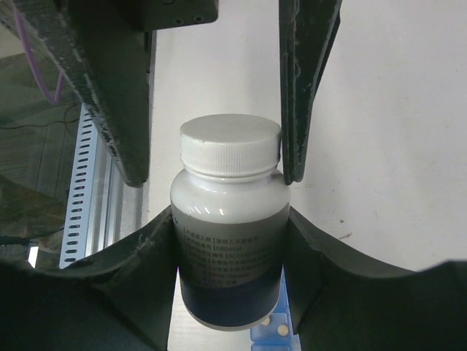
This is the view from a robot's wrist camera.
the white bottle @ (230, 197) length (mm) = 94
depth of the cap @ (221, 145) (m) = 0.094
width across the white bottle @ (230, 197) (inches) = 1.7
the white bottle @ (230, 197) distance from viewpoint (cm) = 10.1
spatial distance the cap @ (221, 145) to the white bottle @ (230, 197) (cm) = 1.9
